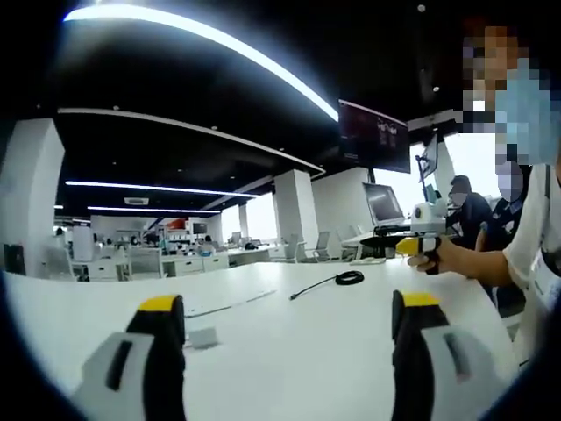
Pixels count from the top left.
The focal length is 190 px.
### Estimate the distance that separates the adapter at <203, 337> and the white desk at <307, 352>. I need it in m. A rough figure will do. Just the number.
0.17

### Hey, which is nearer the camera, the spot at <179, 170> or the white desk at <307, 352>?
white desk at <307, 352>

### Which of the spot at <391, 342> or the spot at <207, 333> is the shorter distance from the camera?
spot at <391, 342>

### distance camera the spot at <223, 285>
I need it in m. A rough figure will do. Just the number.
0.66

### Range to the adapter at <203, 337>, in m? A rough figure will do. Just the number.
0.23

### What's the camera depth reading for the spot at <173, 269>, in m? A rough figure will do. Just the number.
1.95

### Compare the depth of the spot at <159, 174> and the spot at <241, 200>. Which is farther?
spot at <241, 200>

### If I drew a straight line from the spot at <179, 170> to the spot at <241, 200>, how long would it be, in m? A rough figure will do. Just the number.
2.73

